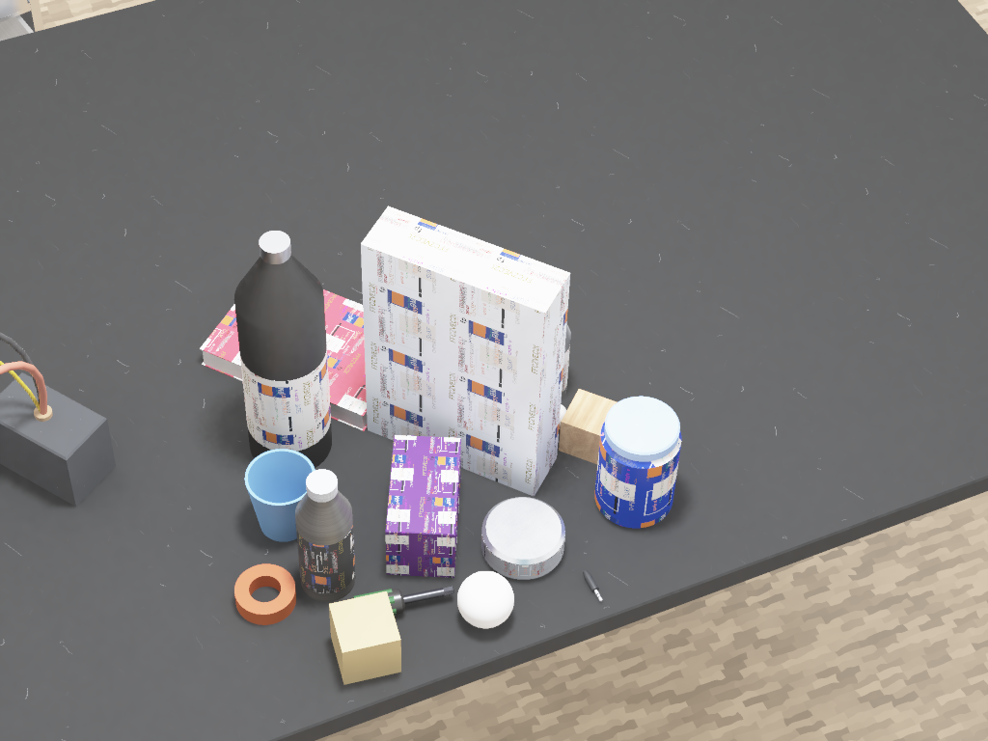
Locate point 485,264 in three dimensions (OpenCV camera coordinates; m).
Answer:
(-0.008, -0.102, 2.058)

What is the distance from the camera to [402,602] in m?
2.13

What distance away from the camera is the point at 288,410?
2172mm

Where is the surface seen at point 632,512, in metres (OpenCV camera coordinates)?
(0.142, 0.146, 2.194)

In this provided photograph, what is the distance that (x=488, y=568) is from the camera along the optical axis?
2.18 meters

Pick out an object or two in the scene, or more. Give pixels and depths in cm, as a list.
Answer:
- box [464,346]: 211.4 cm

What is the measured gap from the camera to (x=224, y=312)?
2.40 metres

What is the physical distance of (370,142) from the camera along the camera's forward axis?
2581 mm

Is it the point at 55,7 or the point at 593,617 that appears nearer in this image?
the point at 593,617

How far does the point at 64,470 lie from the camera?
217.8 centimetres

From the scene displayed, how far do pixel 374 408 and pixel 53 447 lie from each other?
13.21 inches

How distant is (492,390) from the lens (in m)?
2.14

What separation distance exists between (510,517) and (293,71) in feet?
2.47

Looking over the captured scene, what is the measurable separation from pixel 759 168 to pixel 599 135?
0.20m

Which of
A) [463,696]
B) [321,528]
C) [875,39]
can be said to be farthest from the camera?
[463,696]

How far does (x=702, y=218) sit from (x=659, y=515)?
0.45 m

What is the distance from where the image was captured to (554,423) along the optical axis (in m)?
2.21
